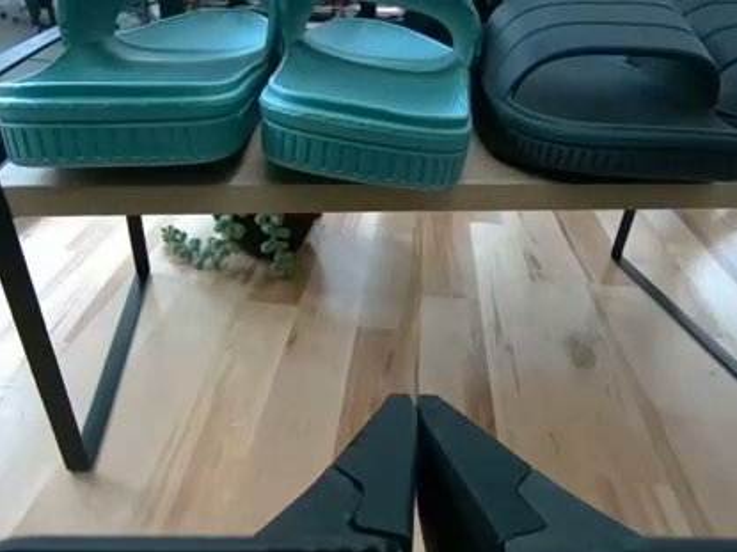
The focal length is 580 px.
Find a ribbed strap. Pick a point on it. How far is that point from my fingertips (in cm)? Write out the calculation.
Where the fingertips would meet: pixel (424, 425), depth ≈ 11.0 cm
Ribbed strap: pixel (542, 32), depth ≈ 25.3 cm
Ahead = object depth − fingertip depth = 25.3 − 11.0 = 14.3 cm
Right of the fingertips ≈ 6.6 cm
Down from the fingertips ≈ -14.9 cm
Total distance = √(ahead² + right² + down²) = √(14.3² + 6.6² + (-14.9)²) = 21.7 cm
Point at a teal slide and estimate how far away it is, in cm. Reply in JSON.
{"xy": [364, 96], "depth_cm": 20.4}
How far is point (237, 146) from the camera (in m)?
0.215
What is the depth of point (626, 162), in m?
0.232
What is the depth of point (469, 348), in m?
0.385
